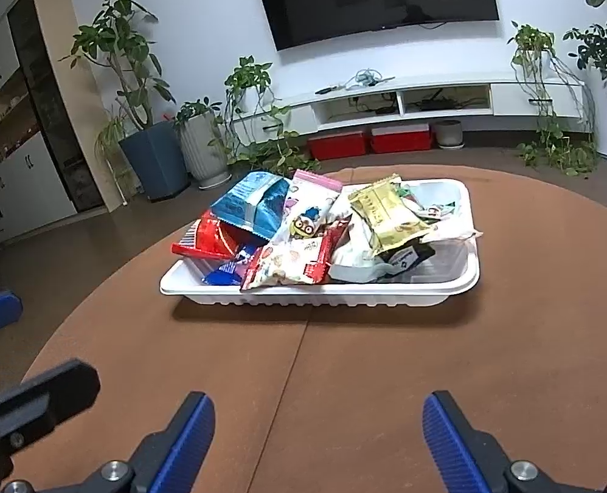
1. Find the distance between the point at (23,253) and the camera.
2.64 m
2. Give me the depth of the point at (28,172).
2.64 m
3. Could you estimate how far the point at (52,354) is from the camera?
0.32 m
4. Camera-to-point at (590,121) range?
1.36 m
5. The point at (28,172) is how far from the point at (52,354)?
3.31 m
